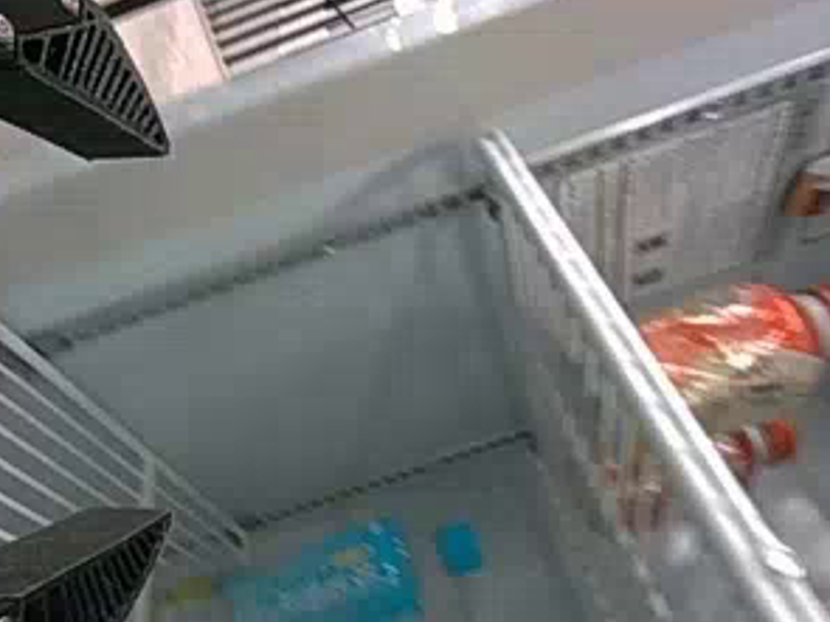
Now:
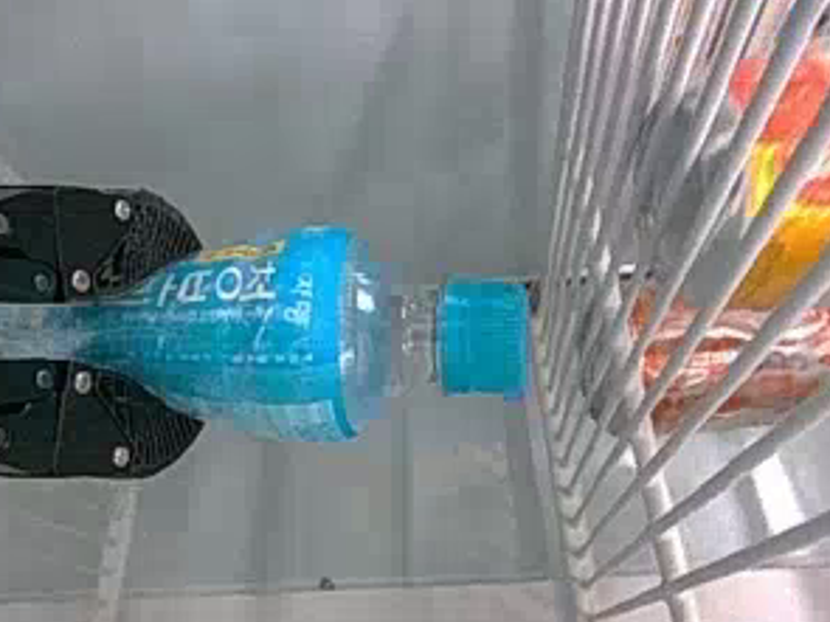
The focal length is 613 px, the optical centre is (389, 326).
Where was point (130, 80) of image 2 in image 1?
[228, 373]
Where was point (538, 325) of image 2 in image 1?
[541, 462]
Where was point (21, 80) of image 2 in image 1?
[156, 390]
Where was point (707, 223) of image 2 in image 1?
[606, 429]
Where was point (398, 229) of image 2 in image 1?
[419, 418]
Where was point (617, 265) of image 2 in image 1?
[576, 435]
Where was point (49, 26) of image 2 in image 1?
[178, 357]
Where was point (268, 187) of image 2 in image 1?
[323, 413]
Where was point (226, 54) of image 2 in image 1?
[290, 345]
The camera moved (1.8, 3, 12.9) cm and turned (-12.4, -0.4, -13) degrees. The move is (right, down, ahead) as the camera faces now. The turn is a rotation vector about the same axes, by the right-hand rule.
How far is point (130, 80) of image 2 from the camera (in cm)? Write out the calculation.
Same point in image 1: (228, 373)
Lens distortion: small
Without the rotation = (228, 373) rotated by (12.4, 0.4, 13) degrees = (239, 203)
Shift in y = 203 − 80 = 123 px
Pixels from centre = 203 − 326 = -123 px
Depth = (focal length × move down − pixels from centre × move ahead) ÷ shift = (613 × 3 − (-123) × 12.9) ÷ 123 = (1839 − (-1586.7)) ÷ 123 = 3425.7 ÷ 123 = 27.9 cm
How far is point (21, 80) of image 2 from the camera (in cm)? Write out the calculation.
Same point in image 1: (156, 390)
Lens distortion: small
Without the rotation = (156, 390) rotated by (12.4, 0.4, 13) degrees = (165, 204)
Shift in x = 165 − 21 = 144 px
Pixels from centre = 165 − 389 = -224 px
Depth = (focal length × move right − pixels from centre × move ahead) ÷ shift = (613 × 1.8 − (-224) × 12.9) ÷ 144 = (1103.4 − (-2889.6)) ÷ 144 = 3993 ÷ 144 = 27.7 cm
